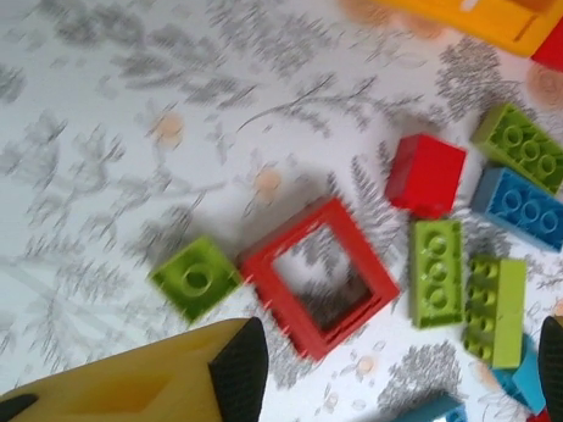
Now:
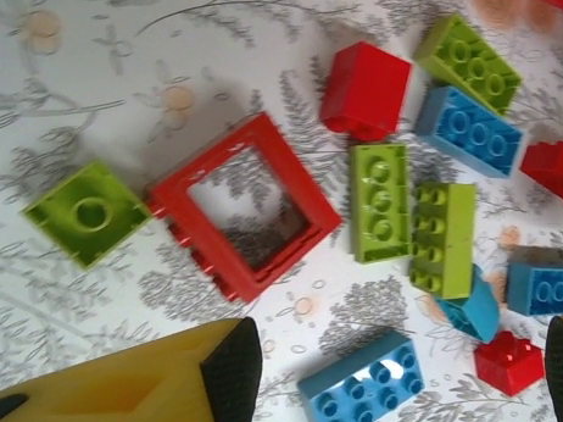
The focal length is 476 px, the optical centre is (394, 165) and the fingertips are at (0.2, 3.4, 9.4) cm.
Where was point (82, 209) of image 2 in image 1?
[190, 276]
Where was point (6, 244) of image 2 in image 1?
[131, 300]
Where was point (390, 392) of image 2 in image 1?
out of view
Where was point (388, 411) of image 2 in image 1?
out of view
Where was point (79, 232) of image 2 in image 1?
[187, 296]
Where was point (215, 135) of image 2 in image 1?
[295, 212]
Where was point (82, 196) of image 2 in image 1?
[190, 264]
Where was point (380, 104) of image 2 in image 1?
[437, 185]
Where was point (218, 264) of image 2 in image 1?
[294, 324]
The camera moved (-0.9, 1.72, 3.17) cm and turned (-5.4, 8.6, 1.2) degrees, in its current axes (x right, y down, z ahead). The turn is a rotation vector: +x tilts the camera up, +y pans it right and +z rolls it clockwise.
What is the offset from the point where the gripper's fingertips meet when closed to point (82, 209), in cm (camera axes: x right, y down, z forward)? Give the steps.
Same point in image 1: (190, 276)
Lens distortion: small
Corrected for the turn = (190, 276) rotated by (5.4, -8.6, -1.2) degrees = (106, 242)
Shift in y = 242 - 209 = 33 px
Pixels from centre = 242 - 165 = 77 px
Depth = (focal length · move down - pixels from centre · move ahead) / shift = (476 · 1.72 - 77 · 3.17) / 33 = (818.72 - 244.09) / 33 = 574.63 / 33 = 17.4 cm
Right of the camera = (x - centre x) · depth / focal length = (82 - 394) · 17.4 / 476 = -11.4 cm
Down from the camera = (y - centre y) · depth / focal length = (209 - 165) · 17.4 / 476 = 1.6 cm
Offset = (right, down, depth) - fingertips = (-11.4, 1.6, 17.4) - (0.2, 3.4, 9.4) = (-11.6, -1.8, 8.0) cm
If I closed now, would that point be between the fingertips? no
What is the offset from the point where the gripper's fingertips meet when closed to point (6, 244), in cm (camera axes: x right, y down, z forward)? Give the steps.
Same point in image 1: (131, 300)
Lens distortion: small, but the shift is too small to rely on once the turn is undone
Estimated depth ≈ 18.7 cm
Right of the camera ≈ -15.4 cm
Down from the camera ≈ 3.1 cm
Offset = (right, down, depth) - fingertips = (-15.4, 3.1, 18.7) - (0.2, 3.4, 9.4) = (-15.6, -0.3, 9.3) cm
If I closed now, would that point be between the fingertips? no
